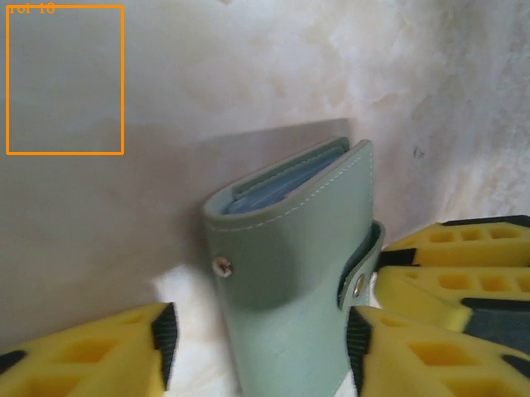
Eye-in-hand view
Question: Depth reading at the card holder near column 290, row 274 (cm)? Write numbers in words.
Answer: Ten centimetres.

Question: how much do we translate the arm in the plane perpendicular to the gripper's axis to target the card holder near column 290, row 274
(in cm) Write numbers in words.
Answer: Right one centimetre, then up one centimetre.

